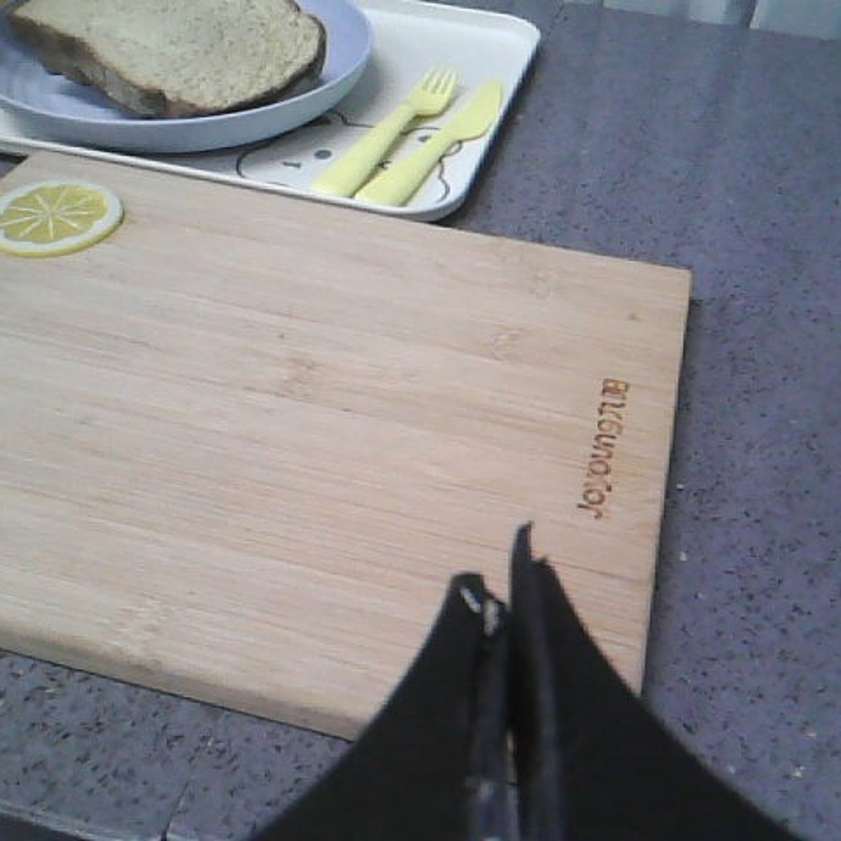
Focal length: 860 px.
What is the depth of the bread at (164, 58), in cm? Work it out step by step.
Real span: about 15.4 cm
Edge pixels: (39, 58), (323, 58)
Span in the image = 323 - 39 = 284 px
Depth = focal length * real span / span in the image = 860 * 15.4 / 284 = 46.6 cm
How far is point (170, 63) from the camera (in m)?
0.45
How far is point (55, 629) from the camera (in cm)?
25.3
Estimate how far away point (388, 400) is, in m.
0.33
